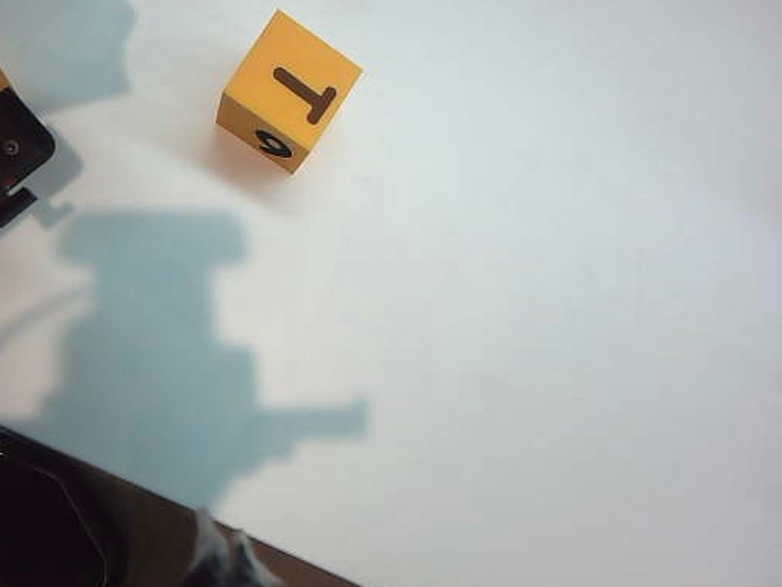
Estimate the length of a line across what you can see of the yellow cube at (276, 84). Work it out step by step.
Real size ≈ 5.0 cm
Edge pixels: (242, 62), (330, 121)
Size in the image = √((330 − 242)² + (121 − 62)²) = 106 px
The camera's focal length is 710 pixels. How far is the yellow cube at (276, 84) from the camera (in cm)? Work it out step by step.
Distance from the camera = focal length × real size ÷ size in the image = 710 × 5.0 ÷ 106 = 33.5 cm
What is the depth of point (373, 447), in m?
0.39
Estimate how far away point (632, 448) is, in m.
0.41
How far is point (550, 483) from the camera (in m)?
0.41
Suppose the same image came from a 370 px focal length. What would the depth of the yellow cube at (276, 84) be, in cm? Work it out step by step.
Distance from the camera = focal length × real size ÷ size in the image = 370 × 5.0 ÷ 106 = 17.5 cm
